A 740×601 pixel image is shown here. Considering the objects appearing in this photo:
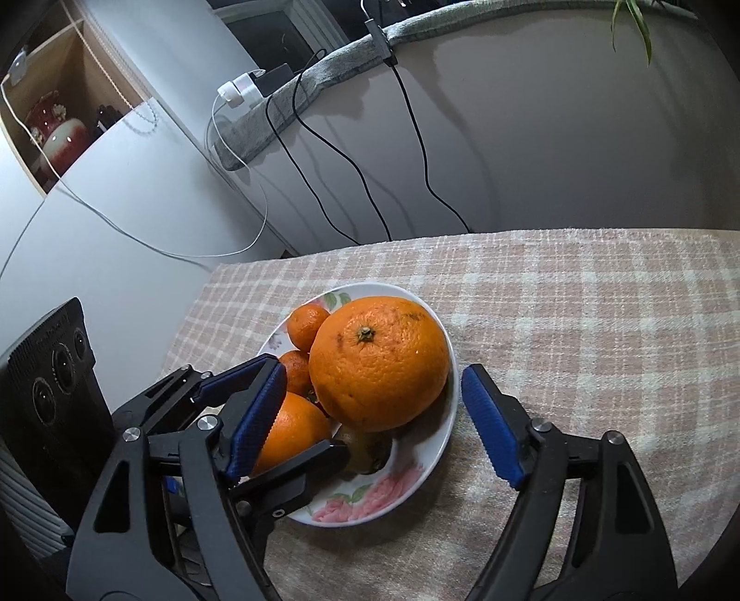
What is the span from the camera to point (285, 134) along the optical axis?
1.331ft

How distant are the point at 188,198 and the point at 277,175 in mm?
195

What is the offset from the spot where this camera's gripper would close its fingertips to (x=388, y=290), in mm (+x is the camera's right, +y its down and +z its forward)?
(11, -38, 74)

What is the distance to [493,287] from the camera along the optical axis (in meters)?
0.199

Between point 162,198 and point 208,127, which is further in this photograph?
point 208,127

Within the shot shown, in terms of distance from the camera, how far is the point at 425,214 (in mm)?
467

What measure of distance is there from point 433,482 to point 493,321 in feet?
0.371

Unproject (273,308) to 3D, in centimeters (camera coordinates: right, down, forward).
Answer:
(-11.7, 2.0, 32.4)

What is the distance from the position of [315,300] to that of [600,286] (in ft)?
0.736

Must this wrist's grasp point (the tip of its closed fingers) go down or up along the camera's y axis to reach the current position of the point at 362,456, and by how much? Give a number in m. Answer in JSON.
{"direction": "down", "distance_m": 0.057}

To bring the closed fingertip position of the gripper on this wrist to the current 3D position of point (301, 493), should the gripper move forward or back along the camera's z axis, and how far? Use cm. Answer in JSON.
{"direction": "back", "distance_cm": 4.7}

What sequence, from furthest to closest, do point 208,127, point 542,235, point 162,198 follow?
point 208,127 > point 162,198 > point 542,235

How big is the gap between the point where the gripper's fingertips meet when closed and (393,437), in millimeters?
63

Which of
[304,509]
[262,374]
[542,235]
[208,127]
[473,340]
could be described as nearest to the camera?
[262,374]

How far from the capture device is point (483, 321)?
0.187 metres

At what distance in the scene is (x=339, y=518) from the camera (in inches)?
4.71

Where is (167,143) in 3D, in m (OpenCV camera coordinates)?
(-0.416, -0.303, 0.411)

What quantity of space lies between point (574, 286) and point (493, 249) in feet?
0.248

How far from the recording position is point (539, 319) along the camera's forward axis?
0.544 ft

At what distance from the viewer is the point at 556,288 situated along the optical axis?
170 millimetres

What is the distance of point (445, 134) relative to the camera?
0.330 m

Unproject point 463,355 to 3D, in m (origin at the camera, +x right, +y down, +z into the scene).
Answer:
(0.061, 0.043, 0.181)

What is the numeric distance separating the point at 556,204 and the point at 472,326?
0.971ft

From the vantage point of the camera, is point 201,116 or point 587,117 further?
point 201,116

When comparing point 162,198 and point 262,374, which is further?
point 162,198

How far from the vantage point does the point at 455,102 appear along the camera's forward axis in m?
0.285

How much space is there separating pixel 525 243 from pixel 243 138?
0.482 meters
